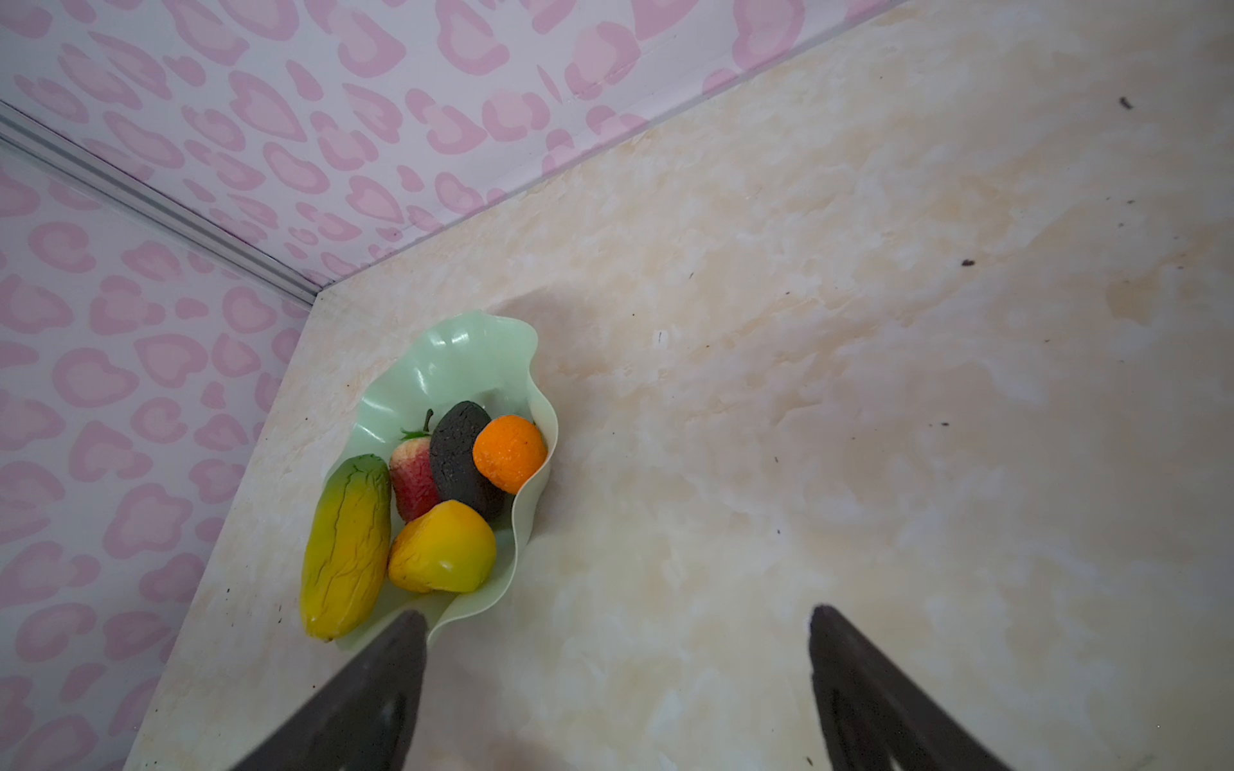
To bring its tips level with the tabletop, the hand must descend 14.7 cm.
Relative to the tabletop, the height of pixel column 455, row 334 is 5.5 cm.
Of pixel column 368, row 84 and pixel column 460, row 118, pixel column 368, row 84 is higher.
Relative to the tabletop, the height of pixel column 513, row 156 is 1.5 cm.
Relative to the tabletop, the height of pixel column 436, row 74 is 11.6 cm.
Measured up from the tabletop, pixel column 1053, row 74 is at 0.0 cm.
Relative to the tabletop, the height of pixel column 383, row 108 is 12.2 cm.
